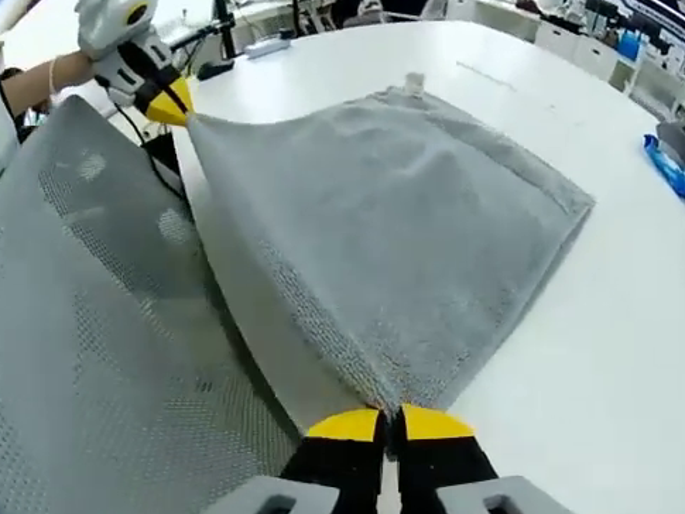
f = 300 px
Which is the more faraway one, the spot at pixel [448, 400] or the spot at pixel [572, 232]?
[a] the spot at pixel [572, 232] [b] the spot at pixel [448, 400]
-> a
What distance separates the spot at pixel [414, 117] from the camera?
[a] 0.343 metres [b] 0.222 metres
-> a
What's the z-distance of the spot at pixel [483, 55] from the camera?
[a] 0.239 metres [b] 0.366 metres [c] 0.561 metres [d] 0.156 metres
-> c
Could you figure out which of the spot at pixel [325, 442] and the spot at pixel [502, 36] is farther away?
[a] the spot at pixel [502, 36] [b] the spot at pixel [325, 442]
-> a
